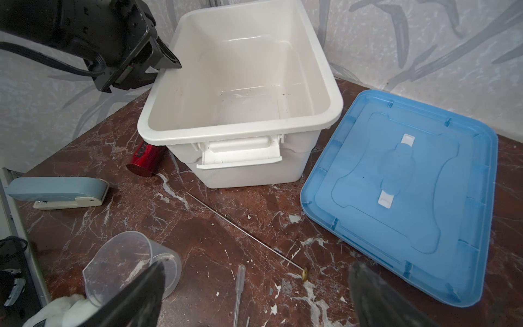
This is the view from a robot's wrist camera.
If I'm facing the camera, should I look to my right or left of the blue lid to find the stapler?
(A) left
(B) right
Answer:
B
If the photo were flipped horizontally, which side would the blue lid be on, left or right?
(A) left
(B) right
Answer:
A
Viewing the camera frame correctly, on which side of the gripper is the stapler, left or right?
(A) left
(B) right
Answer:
A
